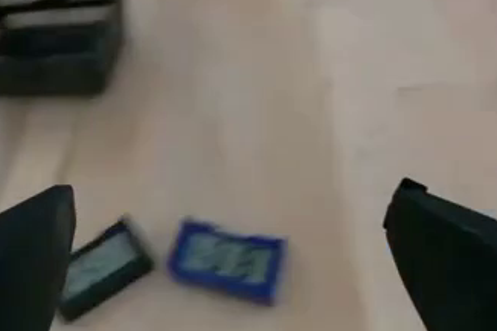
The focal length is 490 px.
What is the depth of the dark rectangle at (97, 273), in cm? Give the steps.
Real size: about 3.3 cm
Edge pixels: (82, 248), (111, 294)
Size in pixels = sqrt((111 - 82)^2 + (294 - 248)^2) = 54 px
Distance = focal length * real size / size in pixels = 490 * 3.3 / 54 = 29.9 cm
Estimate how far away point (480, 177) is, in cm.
28.7
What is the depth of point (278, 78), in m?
0.372
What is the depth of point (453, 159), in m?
0.298
